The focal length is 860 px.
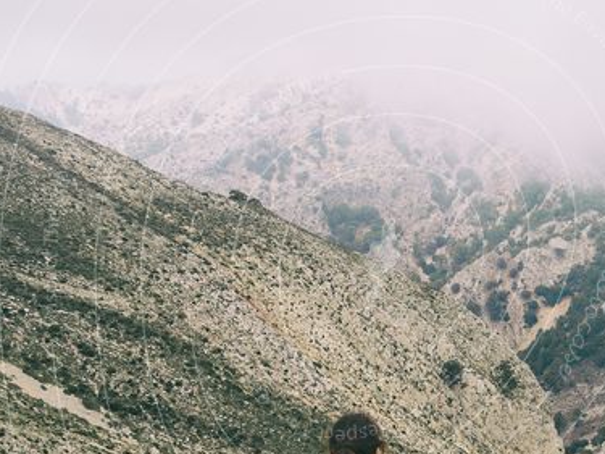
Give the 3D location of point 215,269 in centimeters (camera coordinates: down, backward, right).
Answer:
(334, -6771, -669)

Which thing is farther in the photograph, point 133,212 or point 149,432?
point 133,212

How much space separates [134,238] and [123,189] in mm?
10739

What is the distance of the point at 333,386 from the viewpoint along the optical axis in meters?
60.6

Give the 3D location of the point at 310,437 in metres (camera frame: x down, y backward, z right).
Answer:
(13.12, -53.00, 0.49)

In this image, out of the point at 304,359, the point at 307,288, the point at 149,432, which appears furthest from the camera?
the point at 307,288

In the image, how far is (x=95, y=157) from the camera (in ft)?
265

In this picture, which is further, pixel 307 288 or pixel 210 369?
pixel 307 288

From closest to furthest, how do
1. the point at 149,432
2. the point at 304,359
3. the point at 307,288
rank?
1. the point at 149,432
2. the point at 304,359
3. the point at 307,288

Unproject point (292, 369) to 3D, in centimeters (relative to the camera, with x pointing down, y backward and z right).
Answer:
(996, -5989, -67)

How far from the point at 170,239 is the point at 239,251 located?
639 cm

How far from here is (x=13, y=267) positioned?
5660 centimetres

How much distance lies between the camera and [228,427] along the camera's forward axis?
5198 cm

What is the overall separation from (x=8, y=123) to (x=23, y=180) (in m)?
13.2

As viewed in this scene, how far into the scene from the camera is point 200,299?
62707 mm

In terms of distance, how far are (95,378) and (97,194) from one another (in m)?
24.7

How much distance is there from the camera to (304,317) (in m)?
68.8

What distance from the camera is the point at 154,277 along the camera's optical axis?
62794 millimetres

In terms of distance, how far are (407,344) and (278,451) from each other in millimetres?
26821

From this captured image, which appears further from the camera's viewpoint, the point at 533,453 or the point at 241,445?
the point at 533,453

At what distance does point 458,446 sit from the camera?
65.3 m

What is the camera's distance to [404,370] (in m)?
71.4

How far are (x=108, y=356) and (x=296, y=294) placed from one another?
2186 centimetres
